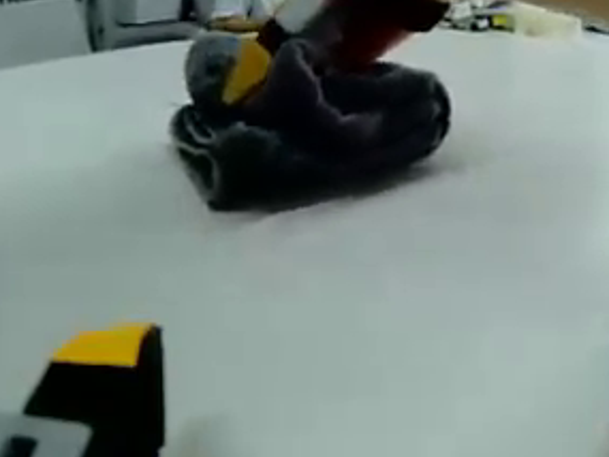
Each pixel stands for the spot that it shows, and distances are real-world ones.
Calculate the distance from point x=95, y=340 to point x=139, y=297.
0.110 m
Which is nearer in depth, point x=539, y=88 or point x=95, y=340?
Point x=95, y=340
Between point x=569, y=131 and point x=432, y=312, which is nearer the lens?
Point x=432, y=312
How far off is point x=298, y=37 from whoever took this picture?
0.307 m
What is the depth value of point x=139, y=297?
0.212 m
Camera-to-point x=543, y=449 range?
0.124 m
